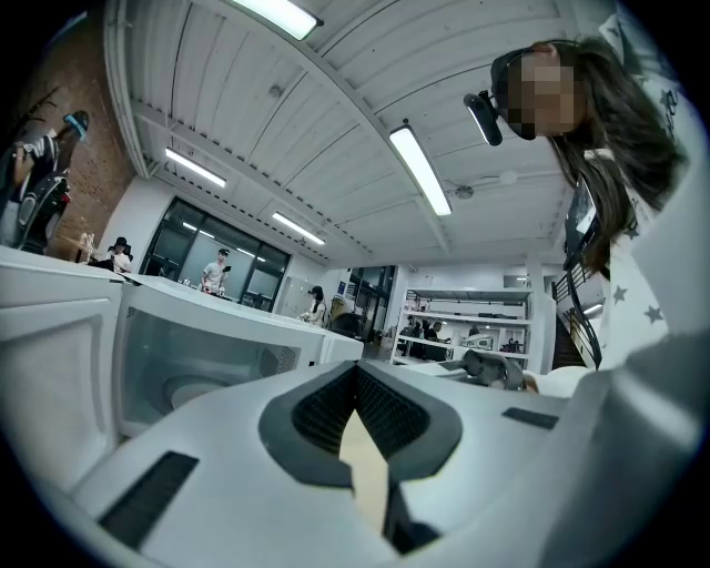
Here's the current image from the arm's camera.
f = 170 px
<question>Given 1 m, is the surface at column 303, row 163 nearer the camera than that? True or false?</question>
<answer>False</answer>
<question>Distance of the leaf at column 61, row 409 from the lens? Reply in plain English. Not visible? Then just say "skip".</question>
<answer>skip</answer>
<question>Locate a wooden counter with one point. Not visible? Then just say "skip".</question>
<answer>skip</answer>
